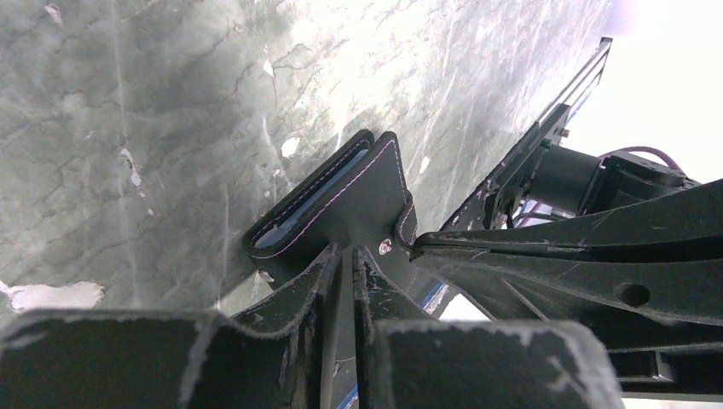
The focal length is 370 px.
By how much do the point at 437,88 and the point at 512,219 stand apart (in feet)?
0.793

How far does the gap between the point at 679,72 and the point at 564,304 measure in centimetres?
54.2

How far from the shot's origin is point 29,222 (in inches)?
3.20

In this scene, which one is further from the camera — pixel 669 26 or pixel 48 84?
pixel 669 26

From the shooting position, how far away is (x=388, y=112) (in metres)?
0.171

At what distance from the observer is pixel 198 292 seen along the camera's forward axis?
0.125 m

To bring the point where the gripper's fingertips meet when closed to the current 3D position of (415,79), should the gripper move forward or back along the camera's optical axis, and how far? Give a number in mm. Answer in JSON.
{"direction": "forward", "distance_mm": 29}

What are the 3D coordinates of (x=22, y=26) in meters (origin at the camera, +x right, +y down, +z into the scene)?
(-0.064, -0.034, 0.069)

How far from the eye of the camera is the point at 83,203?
88 millimetres

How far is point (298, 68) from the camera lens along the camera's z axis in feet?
0.400

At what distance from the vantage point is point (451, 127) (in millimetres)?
228

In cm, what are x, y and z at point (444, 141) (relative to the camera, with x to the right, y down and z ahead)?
(5.2, -4.0, 22.9)

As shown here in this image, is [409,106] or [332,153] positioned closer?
[332,153]

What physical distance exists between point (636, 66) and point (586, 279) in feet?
1.823

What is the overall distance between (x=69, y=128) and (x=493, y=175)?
0.310 m

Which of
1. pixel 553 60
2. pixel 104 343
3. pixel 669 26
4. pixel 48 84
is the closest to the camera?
pixel 104 343

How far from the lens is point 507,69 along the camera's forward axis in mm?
265

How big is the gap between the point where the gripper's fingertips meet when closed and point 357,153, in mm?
41

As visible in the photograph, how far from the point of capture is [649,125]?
1.829ft

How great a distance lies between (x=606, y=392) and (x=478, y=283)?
135 millimetres

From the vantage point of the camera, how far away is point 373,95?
157mm

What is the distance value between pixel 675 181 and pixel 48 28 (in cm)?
40.4

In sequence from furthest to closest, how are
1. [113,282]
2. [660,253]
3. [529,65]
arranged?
[529,65], [660,253], [113,282]

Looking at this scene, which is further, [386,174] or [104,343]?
[386,174]

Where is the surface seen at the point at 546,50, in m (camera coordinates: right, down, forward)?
(0.162, -0.136, 0.316)

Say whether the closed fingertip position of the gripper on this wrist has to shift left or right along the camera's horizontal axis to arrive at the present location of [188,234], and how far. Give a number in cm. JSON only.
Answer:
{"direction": "left", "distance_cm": 4.7}

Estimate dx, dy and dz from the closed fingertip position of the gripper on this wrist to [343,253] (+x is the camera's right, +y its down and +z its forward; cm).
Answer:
(-0.1, 0.2, 0.1)
